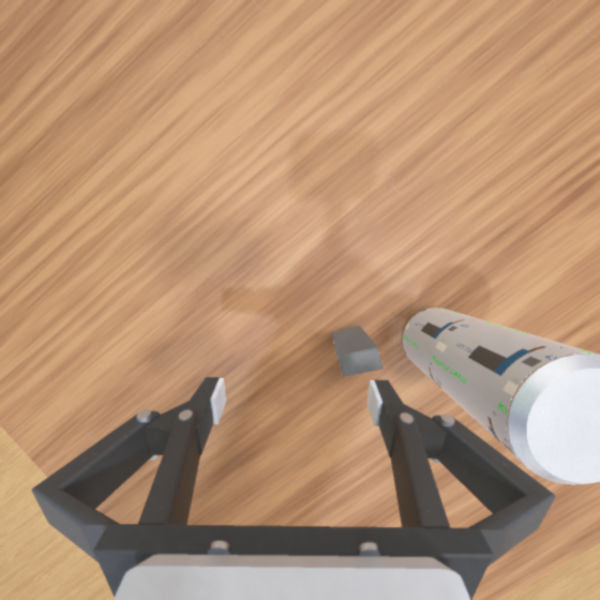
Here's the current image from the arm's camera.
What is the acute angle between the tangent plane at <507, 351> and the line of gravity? About 0°.
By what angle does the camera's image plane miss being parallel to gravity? About 83°.
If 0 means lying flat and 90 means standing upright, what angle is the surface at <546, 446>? About 0°.
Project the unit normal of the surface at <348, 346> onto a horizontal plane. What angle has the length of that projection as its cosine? About 0°.
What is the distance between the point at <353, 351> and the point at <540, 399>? About 9.0 centimeters.
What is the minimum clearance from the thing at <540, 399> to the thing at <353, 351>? About 3.2 centimeters.
